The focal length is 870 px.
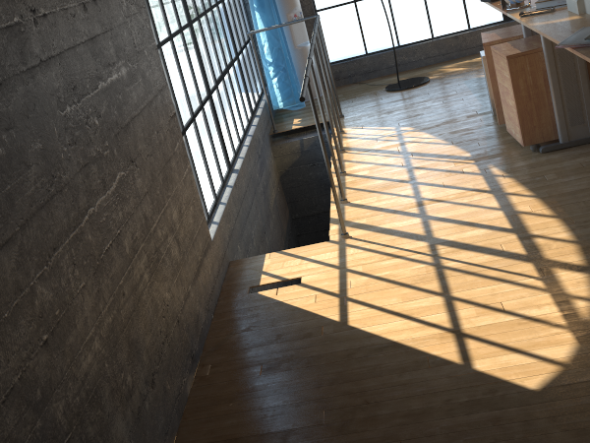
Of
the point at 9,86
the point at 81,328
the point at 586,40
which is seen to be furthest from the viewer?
the point at 586,40

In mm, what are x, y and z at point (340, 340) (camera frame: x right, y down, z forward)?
(169, 446, 3355)

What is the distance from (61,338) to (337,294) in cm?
174

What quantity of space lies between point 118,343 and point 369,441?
81 cm

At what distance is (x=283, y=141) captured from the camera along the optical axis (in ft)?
23.0

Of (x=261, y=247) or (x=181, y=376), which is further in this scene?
(x=261, y=247)

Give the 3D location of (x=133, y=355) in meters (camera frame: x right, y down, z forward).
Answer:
(-0.50, 0.42, 2.70)

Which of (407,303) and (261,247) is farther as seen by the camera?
(261,247)

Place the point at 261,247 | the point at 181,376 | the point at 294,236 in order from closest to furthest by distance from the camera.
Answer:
the point at 181,376
the point at 261,247
the point at 294,236

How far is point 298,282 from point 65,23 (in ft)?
14.4

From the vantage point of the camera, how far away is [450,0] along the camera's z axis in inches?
796

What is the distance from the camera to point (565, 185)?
4335mm

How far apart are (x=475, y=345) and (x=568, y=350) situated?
0.31 m

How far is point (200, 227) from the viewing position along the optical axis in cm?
395

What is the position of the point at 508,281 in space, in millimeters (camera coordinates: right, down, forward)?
(829, 228, 3500)

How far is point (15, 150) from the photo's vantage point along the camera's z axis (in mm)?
2126

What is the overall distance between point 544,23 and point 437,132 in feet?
4.84

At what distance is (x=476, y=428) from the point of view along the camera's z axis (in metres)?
2.64

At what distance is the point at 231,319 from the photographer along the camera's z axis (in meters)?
3.77

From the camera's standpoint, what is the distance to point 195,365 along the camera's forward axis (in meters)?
3.40

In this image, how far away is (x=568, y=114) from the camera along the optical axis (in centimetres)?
481

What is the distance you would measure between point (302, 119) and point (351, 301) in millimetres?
3774

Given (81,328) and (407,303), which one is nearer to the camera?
(81,328)
